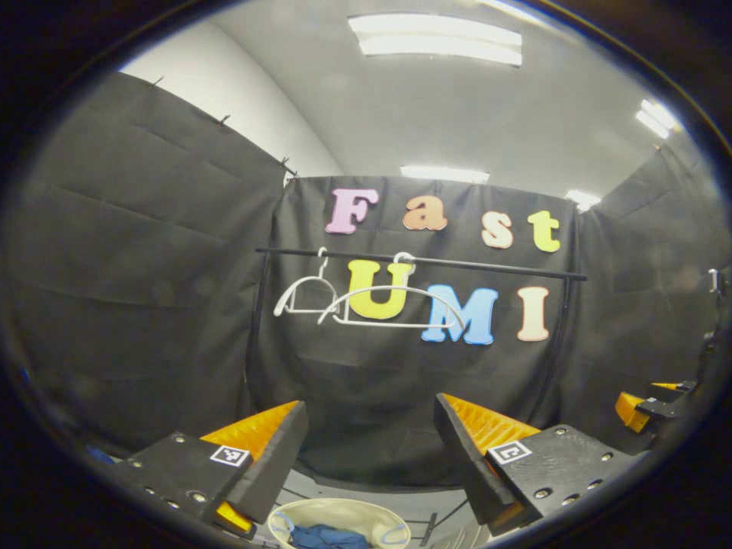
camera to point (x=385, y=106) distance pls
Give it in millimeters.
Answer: 1972mm
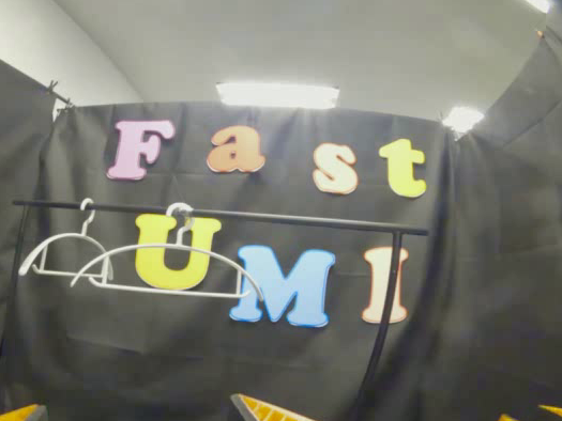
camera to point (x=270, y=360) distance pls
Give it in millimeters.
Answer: 1188mm
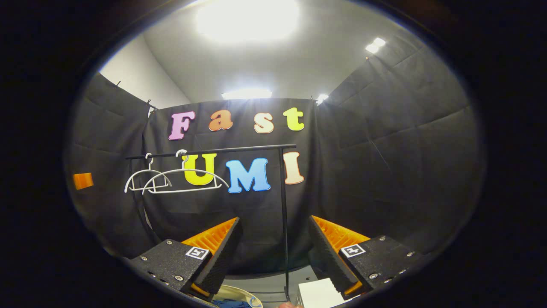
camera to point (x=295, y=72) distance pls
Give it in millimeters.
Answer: 2302mm
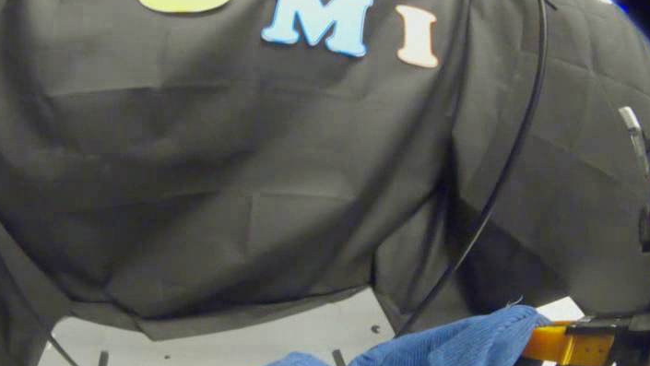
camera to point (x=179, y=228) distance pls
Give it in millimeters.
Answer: 852mm
